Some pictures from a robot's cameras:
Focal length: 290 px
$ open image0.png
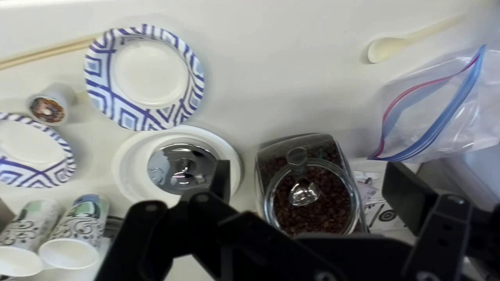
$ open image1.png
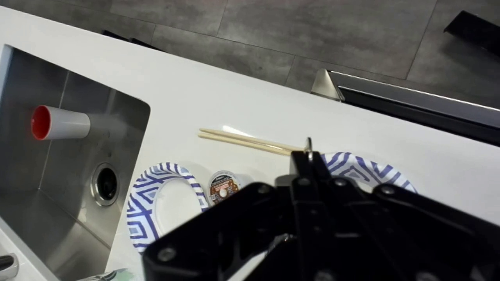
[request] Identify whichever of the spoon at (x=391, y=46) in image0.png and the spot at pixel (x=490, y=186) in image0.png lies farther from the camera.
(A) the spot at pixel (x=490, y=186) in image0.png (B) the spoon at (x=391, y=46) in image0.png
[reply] (A) the spot at pixel (x=490, y=186) in image0.png
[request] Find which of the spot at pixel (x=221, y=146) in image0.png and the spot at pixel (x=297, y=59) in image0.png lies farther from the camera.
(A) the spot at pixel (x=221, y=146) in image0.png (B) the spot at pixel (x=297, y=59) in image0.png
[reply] (A) the spot at pixel (x=221, y=146) in image0.png
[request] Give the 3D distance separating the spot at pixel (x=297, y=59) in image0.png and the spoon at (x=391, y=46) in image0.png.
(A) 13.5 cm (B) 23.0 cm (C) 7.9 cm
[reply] (A) 13.5 cm
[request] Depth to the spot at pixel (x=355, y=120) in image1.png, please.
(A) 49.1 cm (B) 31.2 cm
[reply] (B) 31.2 cm
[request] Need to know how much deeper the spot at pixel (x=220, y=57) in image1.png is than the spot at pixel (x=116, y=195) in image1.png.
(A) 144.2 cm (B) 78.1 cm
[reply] (B) 78.1 cm
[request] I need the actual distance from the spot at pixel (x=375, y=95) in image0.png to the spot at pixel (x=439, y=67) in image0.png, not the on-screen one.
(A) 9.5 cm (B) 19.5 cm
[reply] (A) 9.5 cm
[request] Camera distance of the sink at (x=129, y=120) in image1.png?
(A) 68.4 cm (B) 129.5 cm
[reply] (A) 68.4 cm
